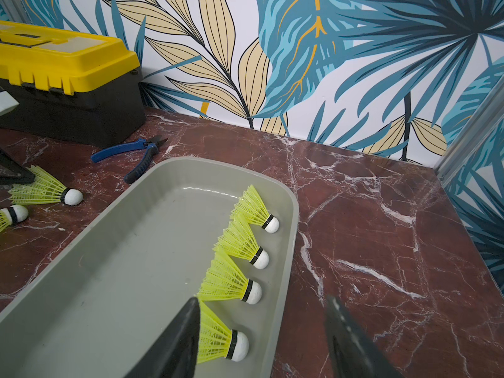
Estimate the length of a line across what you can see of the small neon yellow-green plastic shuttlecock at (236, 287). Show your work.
Real size ~ 7.6 cm
Opposite edges: (206, 273), (260, 298)
Size in the image = sqrt((260 - 206)**2 + (298 - 273)**2) = 60 px
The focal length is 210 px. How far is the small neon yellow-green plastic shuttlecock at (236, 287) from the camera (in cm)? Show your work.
Distance = focal length * real size / size in the image = 210 * 7.6 / 60 = 26.6 cm
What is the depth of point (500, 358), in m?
0.27
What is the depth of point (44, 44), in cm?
39.4
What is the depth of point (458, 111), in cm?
49.4
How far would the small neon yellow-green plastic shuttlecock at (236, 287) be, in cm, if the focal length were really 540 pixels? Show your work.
Distance = focal length * real size / size in the image = 540 * 7.6 / 60 = 68.4 cm
